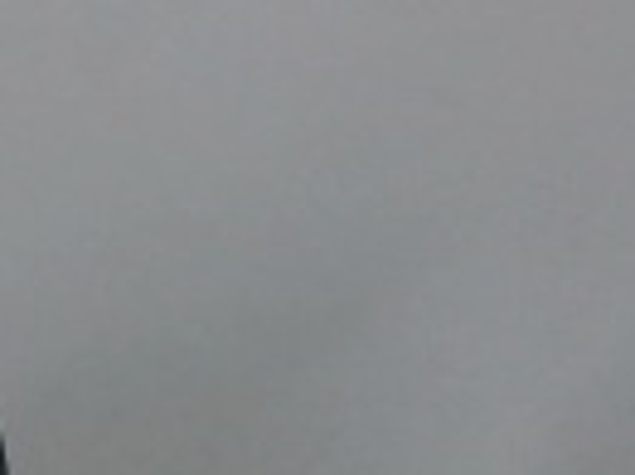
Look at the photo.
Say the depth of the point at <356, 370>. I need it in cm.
19.6 centimeters
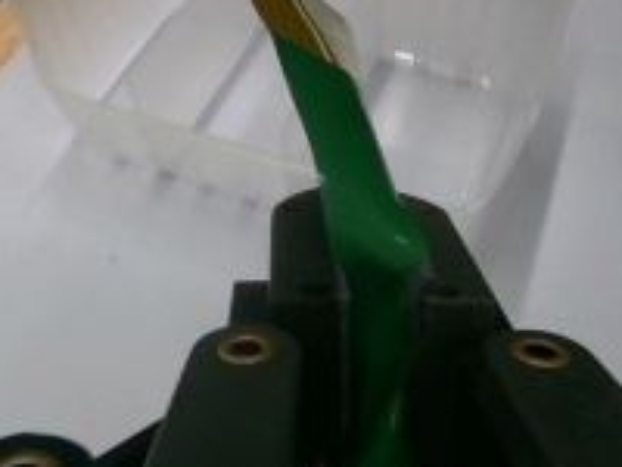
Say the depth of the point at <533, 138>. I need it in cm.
36.4 centimeters
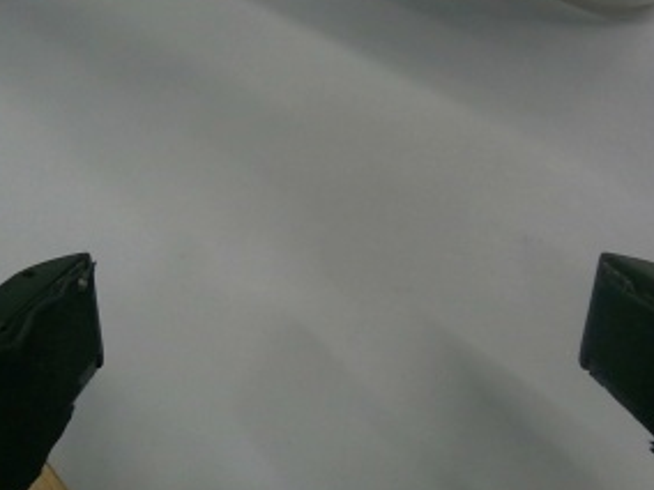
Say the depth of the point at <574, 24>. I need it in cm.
18.9 centimeters
